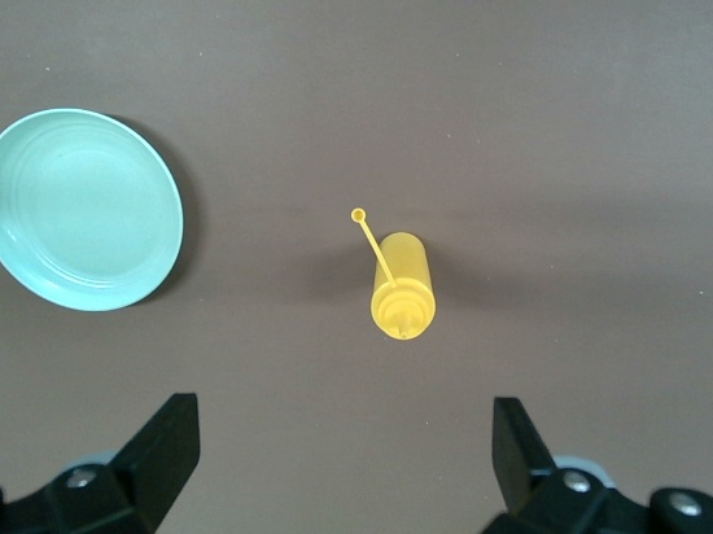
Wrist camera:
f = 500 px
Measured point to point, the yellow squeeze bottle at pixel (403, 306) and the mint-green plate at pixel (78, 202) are 36 centimetres apart.
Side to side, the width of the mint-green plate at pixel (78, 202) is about 20 centimetres.
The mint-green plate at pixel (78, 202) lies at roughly 49 centimetres from the camera.
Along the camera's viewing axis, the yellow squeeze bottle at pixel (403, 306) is 36 centimetres out.
